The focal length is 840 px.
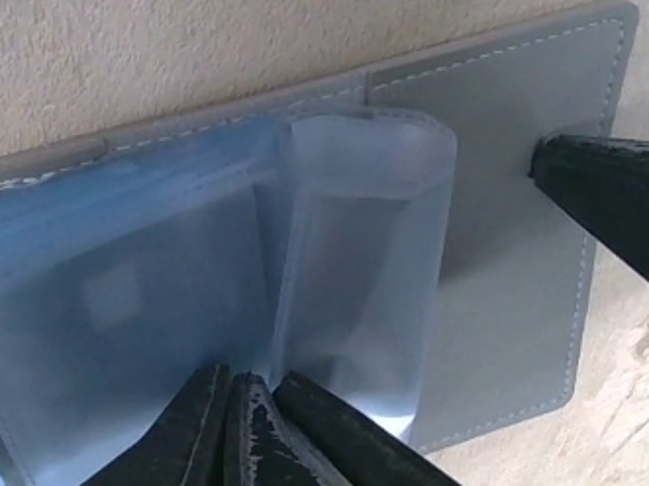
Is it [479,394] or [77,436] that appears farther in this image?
[479,394]

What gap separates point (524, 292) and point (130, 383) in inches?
3.79

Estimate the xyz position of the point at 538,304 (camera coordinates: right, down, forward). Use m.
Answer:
(0.050, 0.015, 0.203)

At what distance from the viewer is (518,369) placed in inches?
8.51

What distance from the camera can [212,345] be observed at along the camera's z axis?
0.491 feet

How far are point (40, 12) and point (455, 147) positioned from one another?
0.07 m

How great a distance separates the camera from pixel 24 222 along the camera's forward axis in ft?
0.41

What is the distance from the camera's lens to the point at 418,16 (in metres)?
0.14

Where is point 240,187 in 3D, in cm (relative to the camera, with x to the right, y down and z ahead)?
(-1.4, -0.9, 13.6)

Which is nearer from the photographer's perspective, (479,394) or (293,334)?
(293,334)

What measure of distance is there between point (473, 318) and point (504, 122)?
51mm

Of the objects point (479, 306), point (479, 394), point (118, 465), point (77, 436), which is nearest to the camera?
point (118, 465)

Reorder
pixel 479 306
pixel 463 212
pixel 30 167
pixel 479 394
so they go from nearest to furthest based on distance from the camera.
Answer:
pixel 30 167 → pixel 463 212 → pixel 479 306 → pixel 479 394

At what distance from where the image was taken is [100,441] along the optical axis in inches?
6.01

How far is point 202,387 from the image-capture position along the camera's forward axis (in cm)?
13.1

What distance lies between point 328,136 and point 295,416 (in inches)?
1.80

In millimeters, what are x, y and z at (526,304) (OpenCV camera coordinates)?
(47, 15, 201)

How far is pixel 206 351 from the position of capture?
150mm

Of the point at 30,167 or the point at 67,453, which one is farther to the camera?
the point at 67,453

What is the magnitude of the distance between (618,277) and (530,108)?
2.80 inches

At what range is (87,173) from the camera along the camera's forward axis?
0.12 metres

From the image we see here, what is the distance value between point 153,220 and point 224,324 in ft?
0.09

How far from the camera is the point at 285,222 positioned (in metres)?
0.14
